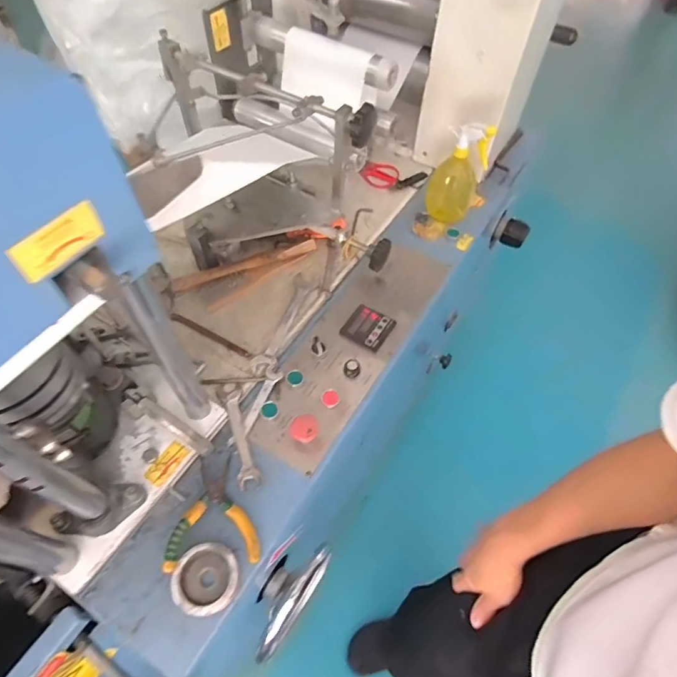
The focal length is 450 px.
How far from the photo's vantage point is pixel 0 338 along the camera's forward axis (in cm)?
47.1

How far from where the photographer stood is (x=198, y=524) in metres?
0.581

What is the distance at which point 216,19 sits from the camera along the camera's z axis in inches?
32.65

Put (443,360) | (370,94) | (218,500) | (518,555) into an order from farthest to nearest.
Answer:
(443,360) → (370,94) → (218,500) → (518,555)

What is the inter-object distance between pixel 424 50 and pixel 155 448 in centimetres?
94.1

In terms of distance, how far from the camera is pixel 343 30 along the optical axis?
3.367ft

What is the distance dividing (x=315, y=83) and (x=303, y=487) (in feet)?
2.530

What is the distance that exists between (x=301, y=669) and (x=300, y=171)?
1.135 metres

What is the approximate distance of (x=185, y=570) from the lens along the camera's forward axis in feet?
1.766

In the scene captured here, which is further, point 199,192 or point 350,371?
point 199,192

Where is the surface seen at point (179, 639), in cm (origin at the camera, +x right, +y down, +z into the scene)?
(-18.8, 35.5, 52.0)

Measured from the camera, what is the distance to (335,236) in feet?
2.700

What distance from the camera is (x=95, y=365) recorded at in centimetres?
68.8

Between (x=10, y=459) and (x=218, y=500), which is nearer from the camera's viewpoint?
(x=10, y=459)

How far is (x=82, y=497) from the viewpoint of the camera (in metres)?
0.514

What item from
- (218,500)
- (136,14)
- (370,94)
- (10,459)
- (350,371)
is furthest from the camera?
(136,14)

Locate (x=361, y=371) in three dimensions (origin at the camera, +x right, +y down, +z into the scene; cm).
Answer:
(3.7, 5.3, 72.1)

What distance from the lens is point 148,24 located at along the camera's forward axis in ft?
5.859

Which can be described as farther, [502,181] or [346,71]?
[502,181]

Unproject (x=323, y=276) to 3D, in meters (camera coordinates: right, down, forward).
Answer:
(-0.028, -0.115, 0.834)

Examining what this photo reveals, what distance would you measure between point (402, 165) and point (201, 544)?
2.936 feet

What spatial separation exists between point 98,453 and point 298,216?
1.615 ft

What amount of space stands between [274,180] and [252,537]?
0.612m
